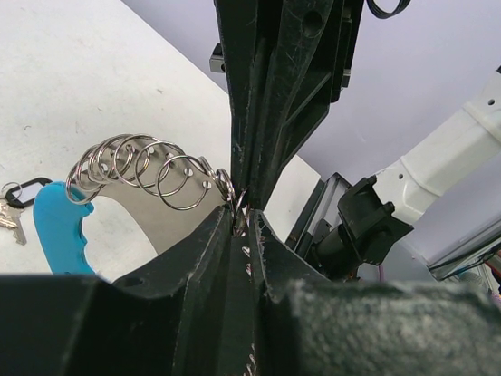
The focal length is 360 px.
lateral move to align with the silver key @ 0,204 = 21.7 cm to the left
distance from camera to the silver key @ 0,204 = 31.1 cm
